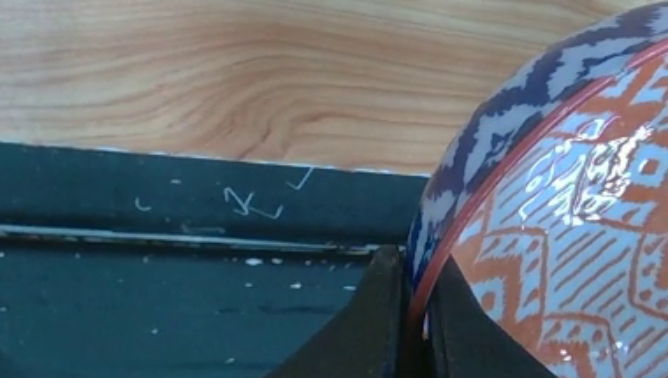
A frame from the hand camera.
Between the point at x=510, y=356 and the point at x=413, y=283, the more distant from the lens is the point at x=413, y=283.
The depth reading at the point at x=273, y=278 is 27 centimetres.
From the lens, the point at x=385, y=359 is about 9 centimetres away.
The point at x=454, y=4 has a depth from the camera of 26 centimetres.
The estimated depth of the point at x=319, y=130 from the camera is 26 centimetres.
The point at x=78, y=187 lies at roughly 26 centimetres from the camera.
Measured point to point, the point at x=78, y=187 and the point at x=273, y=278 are 7 centimetres apart.
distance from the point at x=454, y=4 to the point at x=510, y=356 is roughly 18 centimetres
